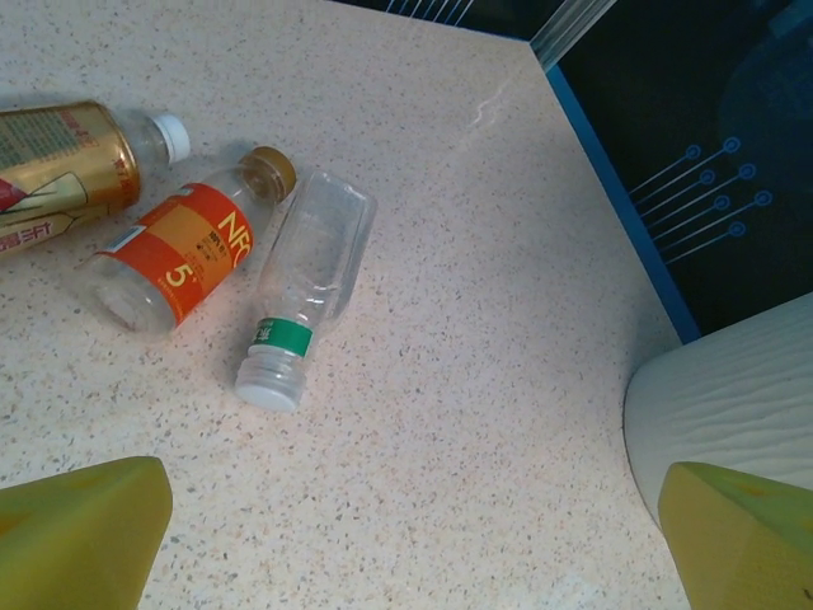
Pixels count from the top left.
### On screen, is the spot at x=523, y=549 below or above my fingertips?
The spot at x=523, y=549 appears below the fingertips in the photo.

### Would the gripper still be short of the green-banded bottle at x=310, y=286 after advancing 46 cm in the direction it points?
no

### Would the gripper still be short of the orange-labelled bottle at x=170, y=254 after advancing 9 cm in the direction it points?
yes

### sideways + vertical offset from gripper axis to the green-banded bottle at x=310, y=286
Move 6.6 cm left and 6.0 cm down.

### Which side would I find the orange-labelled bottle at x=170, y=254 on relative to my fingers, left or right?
The orange-labelled bottle at x=170, y=254? left.

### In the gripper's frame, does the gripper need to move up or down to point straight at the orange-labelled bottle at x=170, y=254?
Move the gripper down.

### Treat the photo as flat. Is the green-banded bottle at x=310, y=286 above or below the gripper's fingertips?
The green-banded bottle at x=310, y=286 appears above the gripper's fingertips in the photo.

